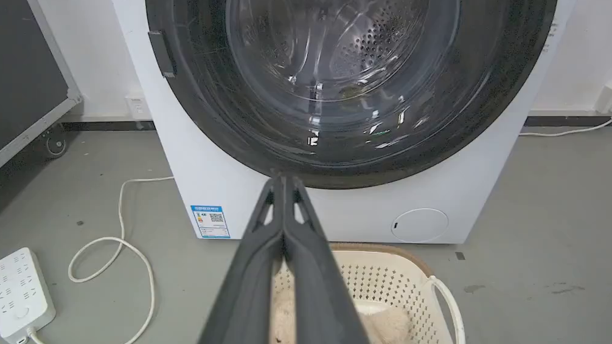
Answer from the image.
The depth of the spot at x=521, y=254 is 68cm.
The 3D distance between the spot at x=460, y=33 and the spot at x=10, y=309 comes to 97cm.
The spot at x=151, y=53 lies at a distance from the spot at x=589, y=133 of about 136cm.
